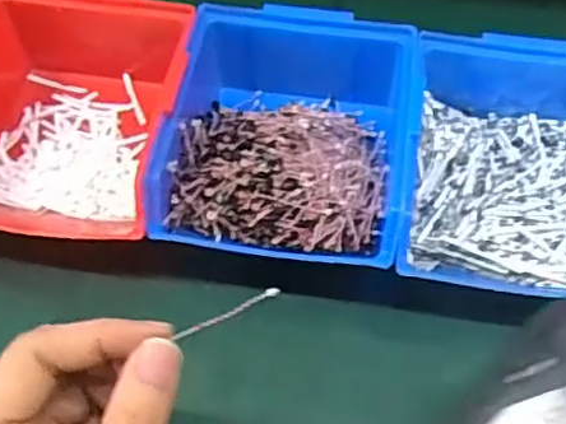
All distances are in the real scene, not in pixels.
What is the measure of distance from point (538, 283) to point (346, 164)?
116 millimetres

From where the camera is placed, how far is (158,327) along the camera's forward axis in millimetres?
267

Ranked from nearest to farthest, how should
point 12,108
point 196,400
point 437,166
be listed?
point 196,400
point 437,166
point 12,108

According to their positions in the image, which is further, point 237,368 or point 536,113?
point 536,113

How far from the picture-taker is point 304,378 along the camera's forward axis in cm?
37.3

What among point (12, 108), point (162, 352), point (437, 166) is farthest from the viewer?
point (12, 108)

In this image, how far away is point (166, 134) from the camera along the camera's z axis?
362 millimetres

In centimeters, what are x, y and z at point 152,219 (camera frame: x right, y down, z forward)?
(-6.3, 0.4, 35.6)

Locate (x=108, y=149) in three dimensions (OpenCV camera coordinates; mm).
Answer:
(-98, -35, 418)

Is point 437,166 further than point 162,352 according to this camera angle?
Yes

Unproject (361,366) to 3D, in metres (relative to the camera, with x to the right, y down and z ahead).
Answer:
(0.040, 0.079, 0.375)

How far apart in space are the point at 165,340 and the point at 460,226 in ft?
0.624

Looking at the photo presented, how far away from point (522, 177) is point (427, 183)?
0.167ft

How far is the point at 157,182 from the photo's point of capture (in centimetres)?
35.2

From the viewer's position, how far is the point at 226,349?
37.0 cm

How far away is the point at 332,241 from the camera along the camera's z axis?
362 mm

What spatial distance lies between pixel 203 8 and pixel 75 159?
0.110 m

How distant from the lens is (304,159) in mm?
382

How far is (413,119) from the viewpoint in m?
0.360

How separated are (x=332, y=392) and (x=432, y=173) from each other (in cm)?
12.9

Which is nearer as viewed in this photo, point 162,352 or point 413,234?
point 162,352

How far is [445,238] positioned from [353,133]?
0.080 metres

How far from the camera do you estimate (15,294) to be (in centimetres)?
39.7
